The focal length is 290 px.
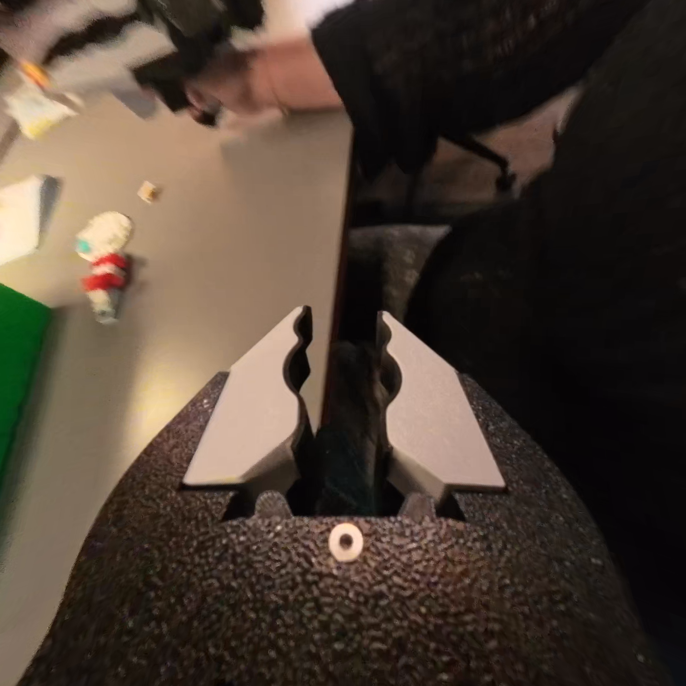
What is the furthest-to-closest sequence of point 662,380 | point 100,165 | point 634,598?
1. point 100,165
2. point 634,598
3. point 662,380

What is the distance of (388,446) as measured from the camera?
2.80 inches

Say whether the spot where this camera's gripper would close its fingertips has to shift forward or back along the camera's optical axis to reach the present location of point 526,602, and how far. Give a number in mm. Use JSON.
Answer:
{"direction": "back", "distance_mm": 109}

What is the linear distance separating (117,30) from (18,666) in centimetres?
46.7

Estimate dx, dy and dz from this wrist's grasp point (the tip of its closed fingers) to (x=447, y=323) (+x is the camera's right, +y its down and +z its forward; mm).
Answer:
(86, -1, 85)

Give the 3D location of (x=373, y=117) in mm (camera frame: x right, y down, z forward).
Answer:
(30, -226, 288)

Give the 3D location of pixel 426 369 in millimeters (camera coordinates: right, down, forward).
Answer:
(28, 9, 96)

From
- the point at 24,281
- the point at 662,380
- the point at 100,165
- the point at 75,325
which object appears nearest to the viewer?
the point at 662,380

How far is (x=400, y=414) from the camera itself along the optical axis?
0.079m

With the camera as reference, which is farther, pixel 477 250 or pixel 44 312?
pixel 44 312

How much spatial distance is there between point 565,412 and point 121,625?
195 millimetres

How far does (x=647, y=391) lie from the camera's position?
122 mm

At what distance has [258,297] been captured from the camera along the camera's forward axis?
0.819 ft

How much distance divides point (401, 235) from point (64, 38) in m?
0.340

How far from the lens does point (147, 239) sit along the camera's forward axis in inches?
12.18

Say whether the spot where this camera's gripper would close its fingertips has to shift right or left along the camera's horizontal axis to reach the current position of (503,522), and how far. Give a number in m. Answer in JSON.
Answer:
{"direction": "right", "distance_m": 0.031}

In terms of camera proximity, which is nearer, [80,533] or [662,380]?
[662,380]

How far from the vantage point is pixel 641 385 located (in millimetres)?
124

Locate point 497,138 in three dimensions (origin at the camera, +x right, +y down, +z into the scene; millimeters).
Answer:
(649, -861, 1209)

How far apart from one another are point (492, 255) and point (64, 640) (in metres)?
0.263

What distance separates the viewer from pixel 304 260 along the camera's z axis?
25.3 cm

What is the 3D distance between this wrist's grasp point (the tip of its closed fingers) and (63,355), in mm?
299

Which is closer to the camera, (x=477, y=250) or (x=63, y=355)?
(x=477, y=250)

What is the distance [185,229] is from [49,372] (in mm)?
187

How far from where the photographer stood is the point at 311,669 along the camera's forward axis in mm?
38

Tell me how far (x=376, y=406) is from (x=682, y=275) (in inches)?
8.85

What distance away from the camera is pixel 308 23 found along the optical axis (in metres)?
0.390
